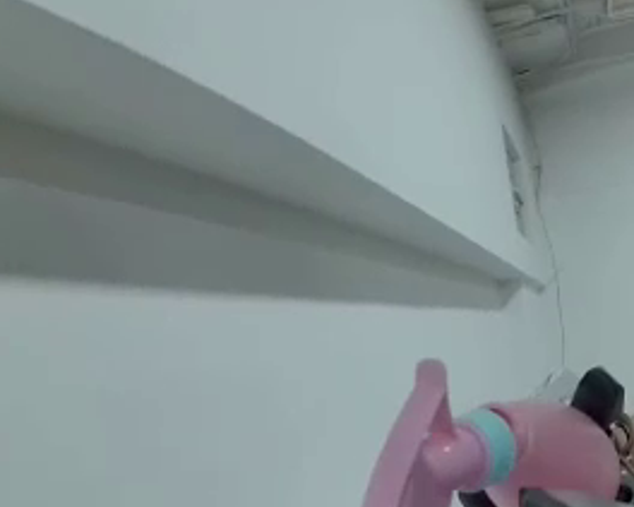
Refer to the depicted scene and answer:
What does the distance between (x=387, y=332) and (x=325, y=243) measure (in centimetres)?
23.6

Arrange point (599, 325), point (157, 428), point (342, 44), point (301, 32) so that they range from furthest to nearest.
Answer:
point (599, 325), point (342, 44), point (301, 32), point (157, 428)

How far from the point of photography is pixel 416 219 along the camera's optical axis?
0.681m

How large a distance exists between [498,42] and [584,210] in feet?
3.928

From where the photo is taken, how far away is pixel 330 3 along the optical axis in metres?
0.513

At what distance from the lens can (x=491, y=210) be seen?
104.6 centimetres

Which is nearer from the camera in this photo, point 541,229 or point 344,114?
point 344,114

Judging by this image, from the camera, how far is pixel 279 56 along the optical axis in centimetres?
41.2

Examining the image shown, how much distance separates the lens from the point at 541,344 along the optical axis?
5.466 feet

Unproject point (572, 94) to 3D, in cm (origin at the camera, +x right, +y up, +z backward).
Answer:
(162.7, 119.3, -202.0)

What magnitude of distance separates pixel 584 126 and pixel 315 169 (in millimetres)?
2365

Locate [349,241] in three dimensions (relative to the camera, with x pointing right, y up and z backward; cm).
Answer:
(6.0, 2.4, -71.8)

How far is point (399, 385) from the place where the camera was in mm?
722

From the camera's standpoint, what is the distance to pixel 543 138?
2.117m

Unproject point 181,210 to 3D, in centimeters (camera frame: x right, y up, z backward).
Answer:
(-16.6, 5.3, -47.5)

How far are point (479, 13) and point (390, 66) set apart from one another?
1.402 metres

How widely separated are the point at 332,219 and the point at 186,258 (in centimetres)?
29.6

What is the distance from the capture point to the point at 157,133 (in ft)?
1.309

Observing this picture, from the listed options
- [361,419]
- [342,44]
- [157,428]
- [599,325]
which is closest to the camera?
[157,428]

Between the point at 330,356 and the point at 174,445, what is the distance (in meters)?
0.286

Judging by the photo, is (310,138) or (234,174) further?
(234,174)

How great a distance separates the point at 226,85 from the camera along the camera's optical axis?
1.143ft
